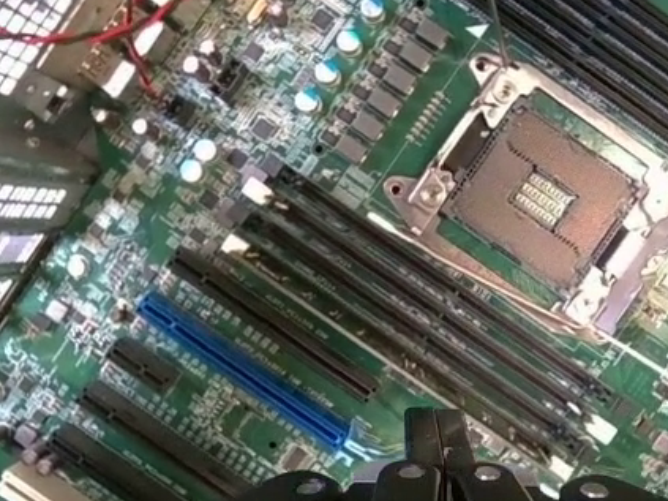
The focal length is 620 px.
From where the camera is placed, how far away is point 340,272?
0.23 m

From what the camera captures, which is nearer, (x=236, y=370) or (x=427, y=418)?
(x=427, y=418)

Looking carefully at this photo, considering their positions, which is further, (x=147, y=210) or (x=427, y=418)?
(x=147, y=210)

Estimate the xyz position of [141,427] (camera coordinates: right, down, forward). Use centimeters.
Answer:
(-7.1, 6.6, 23.6)

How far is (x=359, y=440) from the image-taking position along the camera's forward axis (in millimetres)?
228

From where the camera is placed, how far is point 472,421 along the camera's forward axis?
0.23m

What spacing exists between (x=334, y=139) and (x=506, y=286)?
0.278 feet

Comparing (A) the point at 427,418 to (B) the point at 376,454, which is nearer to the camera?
(A) the point at 427,418

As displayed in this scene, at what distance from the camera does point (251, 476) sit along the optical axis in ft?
0.79

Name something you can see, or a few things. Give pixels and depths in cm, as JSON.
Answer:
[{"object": "green motherboard", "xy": [277, 119], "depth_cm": 23.7}, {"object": "square metal processor socket", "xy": [539, 198], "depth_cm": 22.7}]

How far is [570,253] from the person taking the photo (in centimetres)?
22.5

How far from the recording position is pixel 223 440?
243 millimetres

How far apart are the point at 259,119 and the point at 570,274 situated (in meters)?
0.13

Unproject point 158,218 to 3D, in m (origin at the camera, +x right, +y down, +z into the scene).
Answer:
(-0.066, -0.012, 0.242)

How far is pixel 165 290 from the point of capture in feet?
0.80

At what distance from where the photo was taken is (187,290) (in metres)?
0.24

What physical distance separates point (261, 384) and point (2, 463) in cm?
10.8

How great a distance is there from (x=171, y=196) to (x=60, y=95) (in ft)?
0.17
